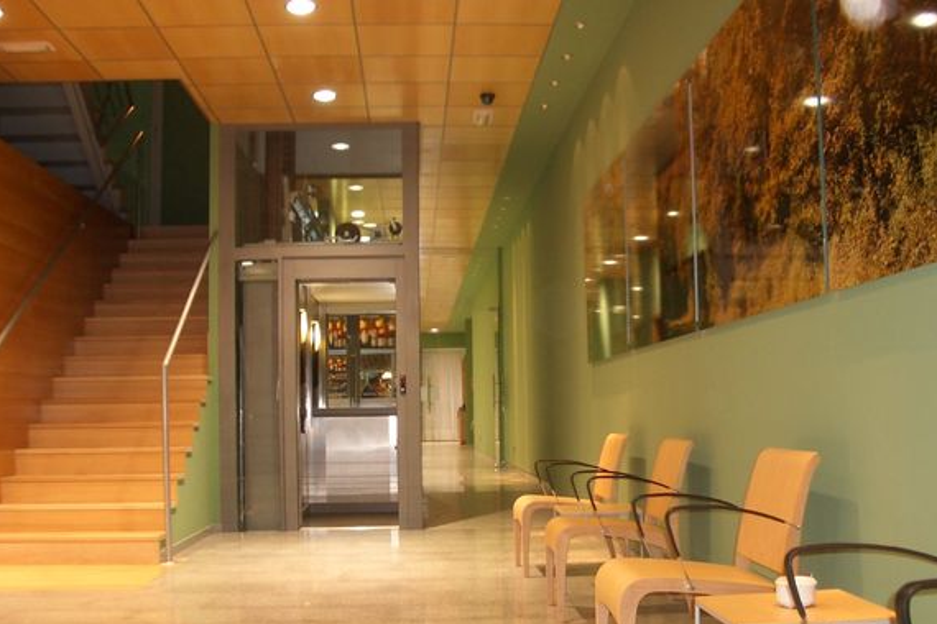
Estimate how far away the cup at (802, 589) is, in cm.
295.4
